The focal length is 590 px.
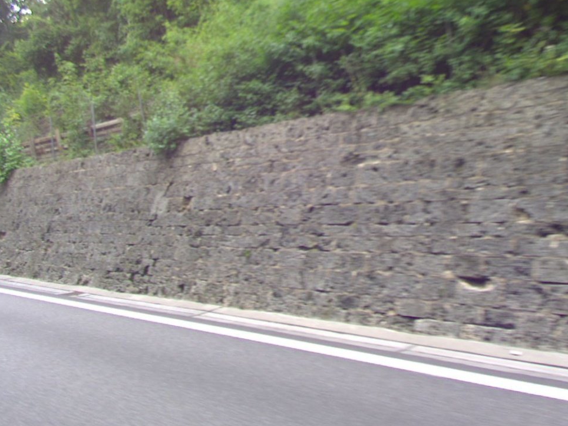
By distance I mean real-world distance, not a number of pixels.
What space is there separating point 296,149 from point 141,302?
4204 millimetres

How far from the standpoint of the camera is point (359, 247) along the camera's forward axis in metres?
8.05

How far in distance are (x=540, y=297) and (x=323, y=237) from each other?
3381 millimetres

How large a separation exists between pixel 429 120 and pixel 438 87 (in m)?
0.60

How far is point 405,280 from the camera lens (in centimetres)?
737

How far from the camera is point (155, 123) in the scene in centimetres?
1417

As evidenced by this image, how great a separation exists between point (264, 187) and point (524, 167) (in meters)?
4.51

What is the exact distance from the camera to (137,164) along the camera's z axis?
1316 centimetres

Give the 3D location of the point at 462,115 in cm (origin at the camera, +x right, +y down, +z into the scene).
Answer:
(230, -121, 738)

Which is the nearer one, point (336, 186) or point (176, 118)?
point (336, 186)

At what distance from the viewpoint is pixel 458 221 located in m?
7.00

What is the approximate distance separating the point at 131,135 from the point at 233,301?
6.10 meters

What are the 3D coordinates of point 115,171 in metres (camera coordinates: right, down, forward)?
(-3.80, -0.93, 13.77)

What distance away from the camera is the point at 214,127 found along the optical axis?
12005 millimetres

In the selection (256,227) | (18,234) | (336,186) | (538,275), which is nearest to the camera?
(538,275)

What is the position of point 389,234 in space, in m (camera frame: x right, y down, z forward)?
(1.41, 0.28, 7.72)

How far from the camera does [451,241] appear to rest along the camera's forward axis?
7041mm

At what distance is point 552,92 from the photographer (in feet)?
21.6

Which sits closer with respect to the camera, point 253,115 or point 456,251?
point 456,251

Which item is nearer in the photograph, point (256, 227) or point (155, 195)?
point (256, 227)

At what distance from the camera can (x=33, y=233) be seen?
16301 mm

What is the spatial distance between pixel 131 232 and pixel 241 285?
13.0 ft

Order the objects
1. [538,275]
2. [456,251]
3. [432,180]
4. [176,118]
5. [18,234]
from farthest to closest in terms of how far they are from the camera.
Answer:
1. [18,234]
2. [176,118]
3. [432,180]
4. [456,251]
5. [538,275]
